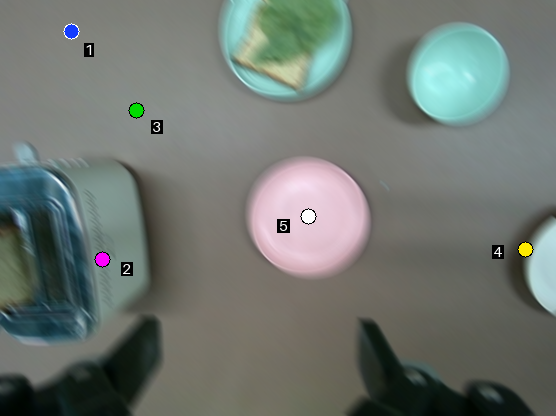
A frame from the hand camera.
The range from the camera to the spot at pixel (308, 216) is 0.59 meters.
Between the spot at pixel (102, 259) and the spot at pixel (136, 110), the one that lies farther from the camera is the spot at pixel (136, 110).
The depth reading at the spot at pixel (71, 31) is 0.57 meters.
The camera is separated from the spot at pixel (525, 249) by 0.57 meters.
